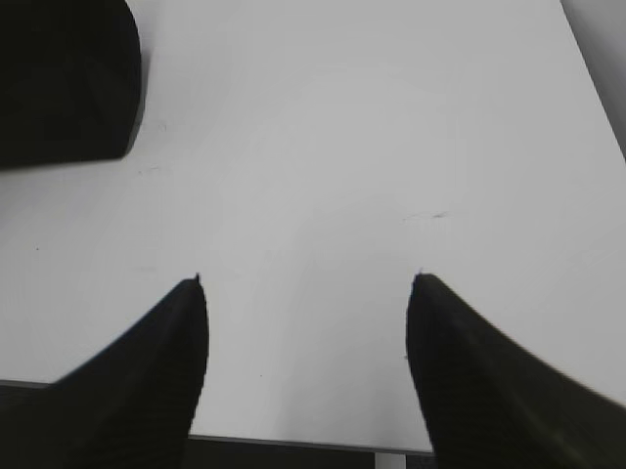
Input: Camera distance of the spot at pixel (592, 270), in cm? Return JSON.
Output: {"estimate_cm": 37.3}
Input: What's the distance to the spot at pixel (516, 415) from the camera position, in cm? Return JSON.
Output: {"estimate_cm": 6.6}
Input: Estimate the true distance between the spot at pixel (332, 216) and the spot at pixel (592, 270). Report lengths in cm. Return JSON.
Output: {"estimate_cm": 20.5}
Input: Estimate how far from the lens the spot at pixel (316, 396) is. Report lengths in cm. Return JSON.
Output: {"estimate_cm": 32.1}
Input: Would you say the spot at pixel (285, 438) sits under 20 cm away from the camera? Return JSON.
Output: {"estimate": false}
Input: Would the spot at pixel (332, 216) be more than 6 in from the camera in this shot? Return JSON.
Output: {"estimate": true}
